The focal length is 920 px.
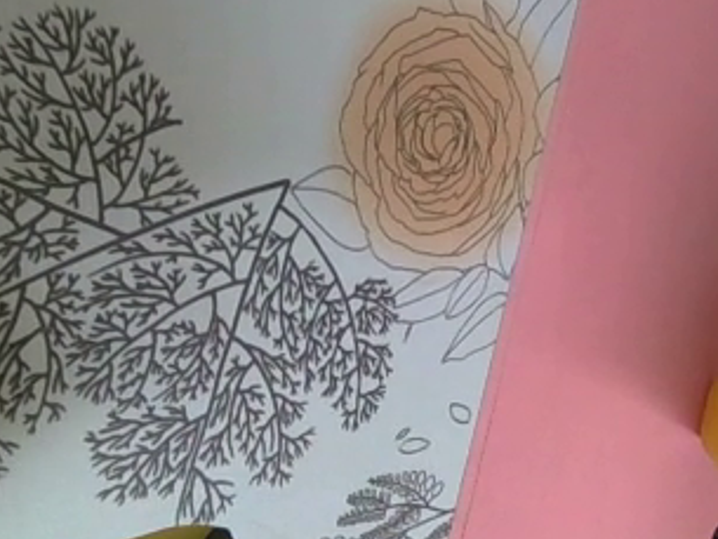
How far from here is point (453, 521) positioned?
0.520 ft

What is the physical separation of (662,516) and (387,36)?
11.8 centimetres

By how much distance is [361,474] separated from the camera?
0.474 feet

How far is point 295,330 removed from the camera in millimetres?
133

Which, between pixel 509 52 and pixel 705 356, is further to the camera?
pixel 705 356

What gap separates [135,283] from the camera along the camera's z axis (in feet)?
0.388

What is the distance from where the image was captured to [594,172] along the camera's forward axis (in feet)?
0.538

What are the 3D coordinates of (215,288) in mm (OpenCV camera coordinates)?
(-19, 2, 125)

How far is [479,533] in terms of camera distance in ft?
0.533

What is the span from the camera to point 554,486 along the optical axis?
171mm

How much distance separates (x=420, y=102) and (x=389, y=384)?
0.044m

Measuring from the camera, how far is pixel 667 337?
182 mm

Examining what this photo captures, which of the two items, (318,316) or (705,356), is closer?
(318,316)

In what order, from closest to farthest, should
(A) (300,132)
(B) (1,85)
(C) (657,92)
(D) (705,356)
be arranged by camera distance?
(B) (1,85) → (A) (300,132) → (C) (657,92) → (D) (705,356)

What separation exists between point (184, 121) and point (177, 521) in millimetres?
53

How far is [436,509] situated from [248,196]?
65mm

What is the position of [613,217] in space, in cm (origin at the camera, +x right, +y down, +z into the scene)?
(4.8, -1.0, 16.9)

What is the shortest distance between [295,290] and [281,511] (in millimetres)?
33

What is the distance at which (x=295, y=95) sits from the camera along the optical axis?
0.126 metres

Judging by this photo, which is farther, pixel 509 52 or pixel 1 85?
pixel 509 52

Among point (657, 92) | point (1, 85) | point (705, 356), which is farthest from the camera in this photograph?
point (705, 356)

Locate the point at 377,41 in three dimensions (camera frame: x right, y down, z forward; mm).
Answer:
(3, -33, 133)
